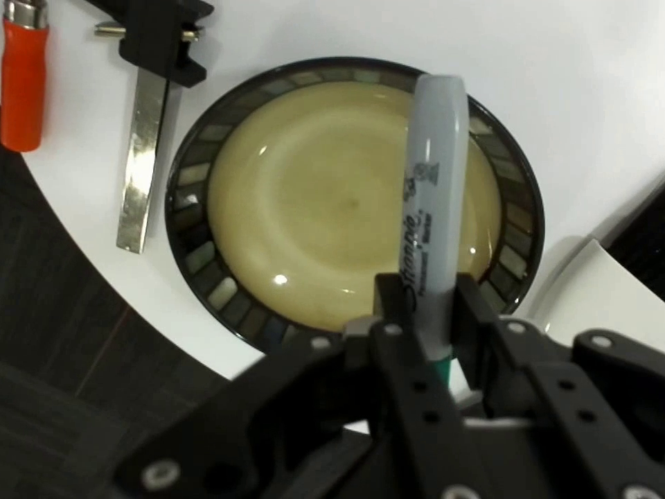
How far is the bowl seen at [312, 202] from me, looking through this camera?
roughly 0.311 m
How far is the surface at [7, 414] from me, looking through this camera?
roughly 1.831 m
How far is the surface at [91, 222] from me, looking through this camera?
roughly 0.355 m
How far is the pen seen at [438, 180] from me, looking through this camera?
roughly 0.145 m
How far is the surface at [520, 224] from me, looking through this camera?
roughly 0.271 m
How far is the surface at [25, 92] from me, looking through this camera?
roughly 0.293 m
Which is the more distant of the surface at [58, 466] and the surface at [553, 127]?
the surface at [58, 466]
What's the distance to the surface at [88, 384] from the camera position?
roughly 1.687 m
